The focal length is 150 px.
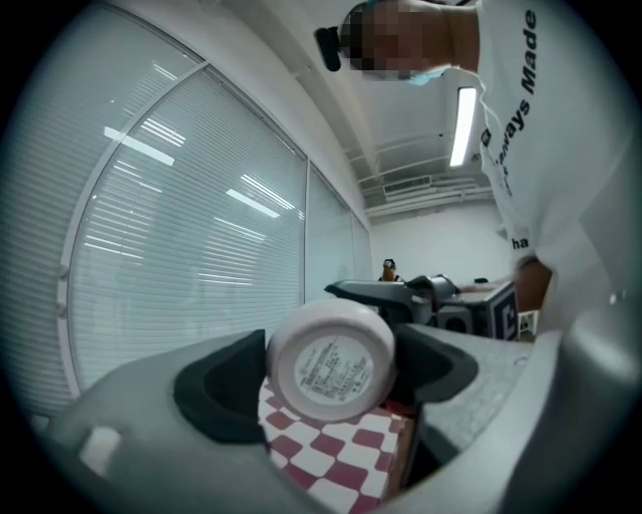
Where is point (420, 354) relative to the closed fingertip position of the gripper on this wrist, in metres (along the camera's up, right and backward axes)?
(-0.002, 0.044, 0.043)

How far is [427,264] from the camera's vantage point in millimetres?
2557

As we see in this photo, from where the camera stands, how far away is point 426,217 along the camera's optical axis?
9.033 feet

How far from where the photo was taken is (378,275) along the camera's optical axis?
112.66 inches

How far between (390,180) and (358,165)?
750 mm

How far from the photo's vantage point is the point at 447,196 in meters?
2.281

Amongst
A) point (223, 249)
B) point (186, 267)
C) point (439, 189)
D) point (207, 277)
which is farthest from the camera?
point (439, 189)

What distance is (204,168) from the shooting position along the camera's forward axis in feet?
1.574

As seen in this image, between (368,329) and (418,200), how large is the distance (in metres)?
3.113

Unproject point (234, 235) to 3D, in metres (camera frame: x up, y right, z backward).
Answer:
(0.087, -0.409, -0.602)

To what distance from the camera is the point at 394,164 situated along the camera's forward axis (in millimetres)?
2380

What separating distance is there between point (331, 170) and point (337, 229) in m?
0.735

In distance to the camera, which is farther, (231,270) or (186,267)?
(231,270)

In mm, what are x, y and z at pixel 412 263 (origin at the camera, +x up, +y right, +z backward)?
(-165, 1650, -2680)

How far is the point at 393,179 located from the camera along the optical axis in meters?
2.720

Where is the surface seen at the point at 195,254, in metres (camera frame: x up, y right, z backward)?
(0.002, -0.479, -0.446)

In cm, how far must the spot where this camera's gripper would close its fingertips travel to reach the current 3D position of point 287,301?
78.3

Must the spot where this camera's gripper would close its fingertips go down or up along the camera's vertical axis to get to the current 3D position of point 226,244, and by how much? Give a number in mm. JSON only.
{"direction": "up", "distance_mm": 98}

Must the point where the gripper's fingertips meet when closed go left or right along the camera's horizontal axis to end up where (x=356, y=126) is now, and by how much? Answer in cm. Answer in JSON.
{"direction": "right", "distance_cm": 40.3}

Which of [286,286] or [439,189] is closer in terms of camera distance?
[286,286]

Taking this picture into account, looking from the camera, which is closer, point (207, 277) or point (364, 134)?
point (207, 277)

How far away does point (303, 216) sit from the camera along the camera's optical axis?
3.525 ft

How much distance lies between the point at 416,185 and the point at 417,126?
1004mm

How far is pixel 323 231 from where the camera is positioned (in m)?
1.323

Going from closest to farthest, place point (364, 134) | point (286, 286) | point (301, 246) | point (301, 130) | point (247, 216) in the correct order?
point (247, 216), point (286, 286), point (301, 246), point (301, 130), point (364, 134)

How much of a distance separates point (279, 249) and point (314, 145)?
1225 millimetres

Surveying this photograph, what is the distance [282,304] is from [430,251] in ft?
9.494
